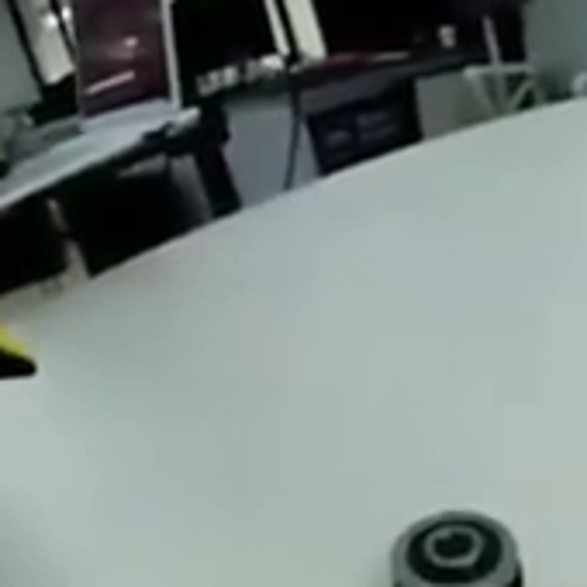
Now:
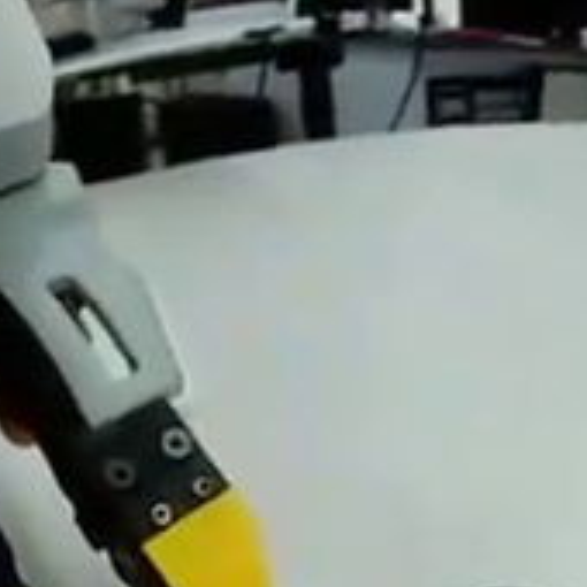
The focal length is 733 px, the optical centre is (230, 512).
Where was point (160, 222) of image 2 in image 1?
[116, 319]
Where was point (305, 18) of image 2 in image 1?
[191, 108]
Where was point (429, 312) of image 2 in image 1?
[349, 342]
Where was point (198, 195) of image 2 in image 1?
[139, 288]
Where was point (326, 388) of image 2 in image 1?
[285, 419]
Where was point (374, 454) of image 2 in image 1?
[331, 455]
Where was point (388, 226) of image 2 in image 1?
[302, 279]
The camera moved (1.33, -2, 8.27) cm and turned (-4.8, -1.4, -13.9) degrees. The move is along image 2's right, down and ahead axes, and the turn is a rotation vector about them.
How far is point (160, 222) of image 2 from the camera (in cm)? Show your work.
Same point in image 1: (116, 319)
Lens distortion: too large to triangulate
Depth ~ 43.0 cm
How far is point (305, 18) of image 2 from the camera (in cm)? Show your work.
Same point in image 1: (191, 108)
Lens distortion: too large to triangulate
Depth ~ 54.6 cm
